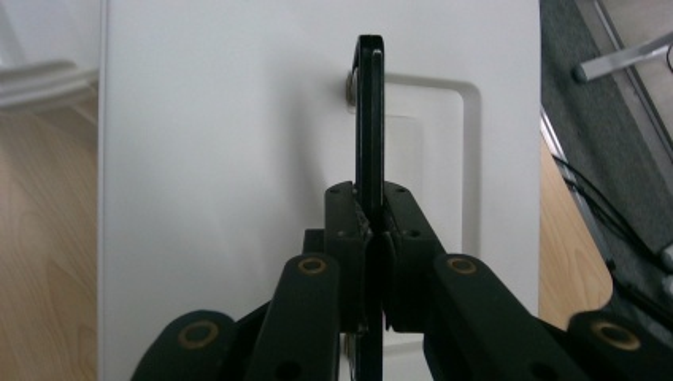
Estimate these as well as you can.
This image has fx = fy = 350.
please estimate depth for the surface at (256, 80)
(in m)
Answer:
0.163m
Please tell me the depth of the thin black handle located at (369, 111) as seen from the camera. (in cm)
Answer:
9.5cm
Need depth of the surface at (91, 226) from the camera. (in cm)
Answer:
27.6cm
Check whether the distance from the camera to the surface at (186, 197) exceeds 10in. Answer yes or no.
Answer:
no
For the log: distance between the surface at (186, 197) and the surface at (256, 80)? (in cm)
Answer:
6.3cm
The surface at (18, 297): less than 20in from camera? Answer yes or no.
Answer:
yes
